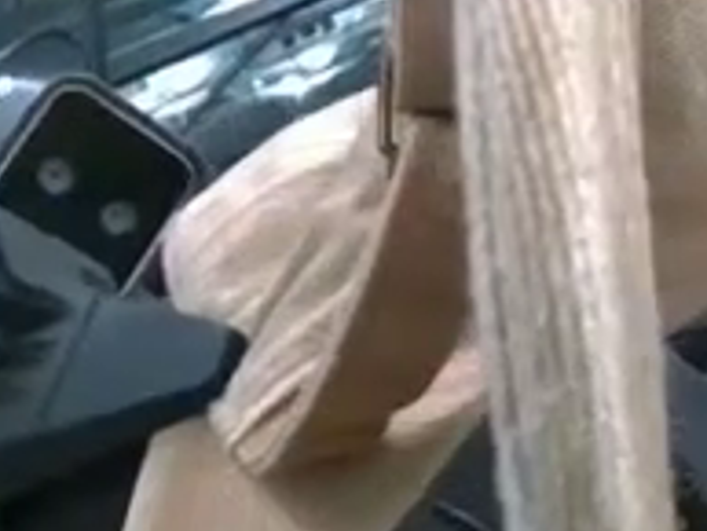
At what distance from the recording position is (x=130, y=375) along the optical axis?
0.666 feet

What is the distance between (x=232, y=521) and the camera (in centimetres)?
17.8

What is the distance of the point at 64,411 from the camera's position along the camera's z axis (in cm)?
21.2

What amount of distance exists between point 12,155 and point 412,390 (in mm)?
154

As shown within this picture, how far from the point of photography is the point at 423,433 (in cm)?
16.7

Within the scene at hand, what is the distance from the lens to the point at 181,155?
310mm

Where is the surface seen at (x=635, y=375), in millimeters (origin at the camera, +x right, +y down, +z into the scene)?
(17, 7, 70)

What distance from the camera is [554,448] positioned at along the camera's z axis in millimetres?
67

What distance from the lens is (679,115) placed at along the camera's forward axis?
4.58 inches

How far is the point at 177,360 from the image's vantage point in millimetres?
196

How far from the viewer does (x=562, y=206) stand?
0.071 meters

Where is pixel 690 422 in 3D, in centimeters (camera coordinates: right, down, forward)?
(2.5, 1.2, 8.6)

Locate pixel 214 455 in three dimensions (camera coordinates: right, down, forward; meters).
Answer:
(-0.020, 0.029, 0.185)
